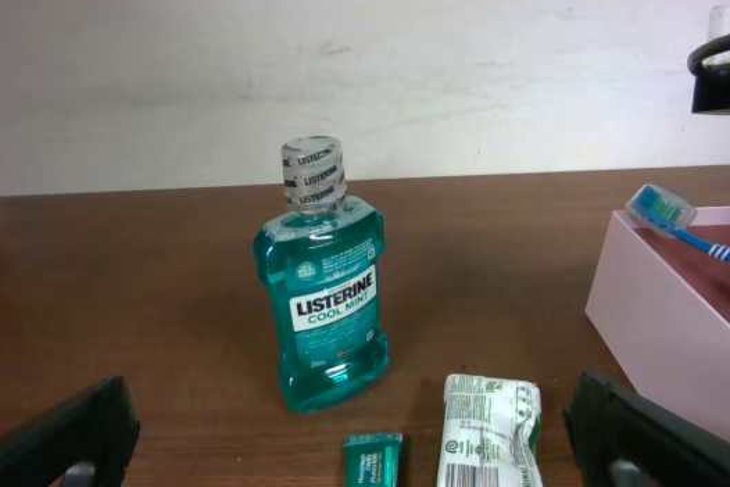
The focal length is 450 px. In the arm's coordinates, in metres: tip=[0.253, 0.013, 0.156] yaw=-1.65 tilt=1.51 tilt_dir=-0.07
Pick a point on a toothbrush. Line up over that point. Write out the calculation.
Toothbrush: at (657, 207)
Spot straight below the gripper: below the image
Error right in the image: about 0.200 m
Error up in the image: about 0.206 m
Image right, in the arm's axes = (cos(yaw), sin(yaw)) = (cos(-1.65), sin(-1.65)) = (-0.079, -0.997)
Image up, in the arm's axes = (-sin(yaw), cos(yaw)) = (0.997, -0.079)
Move = error right * image right + error up * image up = 0.200 * (-0.079, -0.997) + 0.206 * (0.997, -0.079) = (0.190, -0.216) m
New position = tip + move = (0.253, 0.013) + (0.190, -0.216) = (0.443, -0.203) m
Length of the move = sqrt(0.190^2 + (-0.216)^2) = 0.288 m
Already lined up (within 0.02 m)? 0.288 >= 0.02, so no
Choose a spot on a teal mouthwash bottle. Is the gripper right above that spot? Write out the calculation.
Teal mouthwash bottle: at (318, 246)
Spot straight below the gripper: below the image
Error right in the image: about -0.021 m
Error up in the image: about 0.139 m
Image right, in the arm's axes = (cos(yaw), sin(yaw)) = (cos(-1.65), sin(-1.65)) = (-0.079, -0.997)
Image up, in the arm's axes = (-sin(yaw), cos(yaw)) = (0.997, -0.079)
Move = error right * image right + error up * image up = -0.021 * (-0.079, -0.997) + 0.139 * (0.997, -0.079) = (0.140, 0.010) m
New position = tip + move = (0.253, 0.013) + (0.140, 0.010) = (0.393, 0.023) m
Length of the move = sqrt(0.140^2 + 0.010^2) = 0.140 m
Lined up (within 0.02 m)? 0.140 >= 0.02, so no
